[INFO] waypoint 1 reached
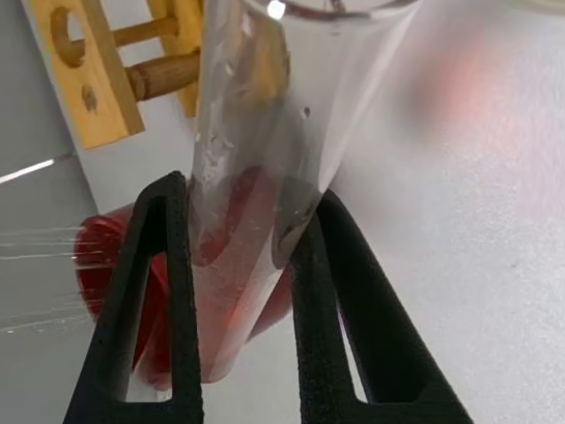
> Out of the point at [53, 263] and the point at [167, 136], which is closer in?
the point at [167, 136]
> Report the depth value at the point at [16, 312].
approximately 428 mm
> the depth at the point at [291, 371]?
approximately 374 mm
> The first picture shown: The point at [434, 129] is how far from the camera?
approximately 257 mm
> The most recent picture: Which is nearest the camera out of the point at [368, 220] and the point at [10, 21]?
the point at [368, 220]
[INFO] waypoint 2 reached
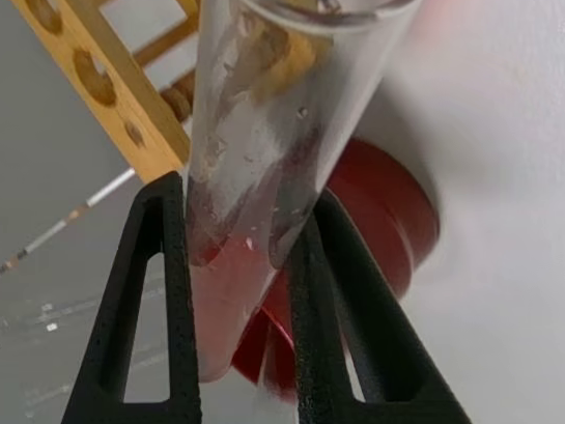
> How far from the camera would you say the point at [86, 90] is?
approximately 233 mm
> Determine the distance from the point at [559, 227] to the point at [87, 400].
approximately 211 mm
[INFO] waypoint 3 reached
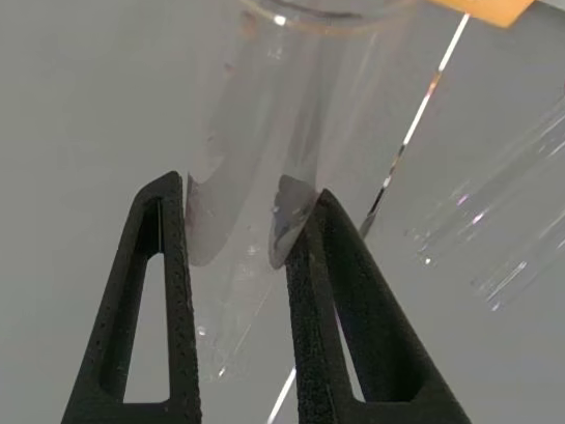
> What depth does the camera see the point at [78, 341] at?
approximately 433 mm
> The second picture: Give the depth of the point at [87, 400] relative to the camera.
approximately 81 mm
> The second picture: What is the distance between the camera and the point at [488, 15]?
approximately 218 mm
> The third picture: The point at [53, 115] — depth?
approximately 428 mm
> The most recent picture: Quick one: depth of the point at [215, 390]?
approximately 433 mm
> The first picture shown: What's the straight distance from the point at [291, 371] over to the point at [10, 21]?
approximately 292 mm
